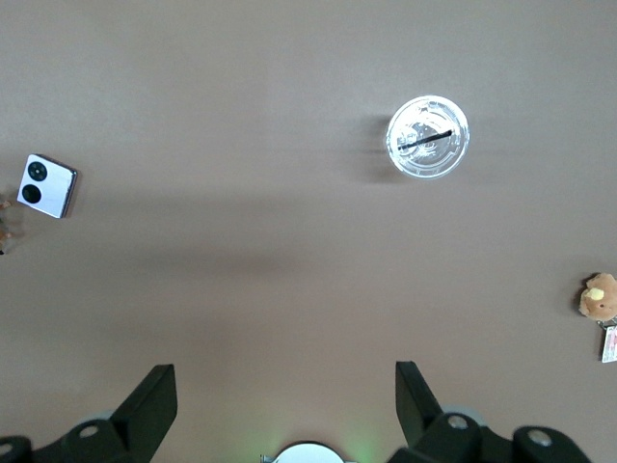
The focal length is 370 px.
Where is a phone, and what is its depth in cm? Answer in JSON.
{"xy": [49, 186], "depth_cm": 59.8}
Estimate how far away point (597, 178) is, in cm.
58.2
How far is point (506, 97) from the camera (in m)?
0.56
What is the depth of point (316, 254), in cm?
62.6
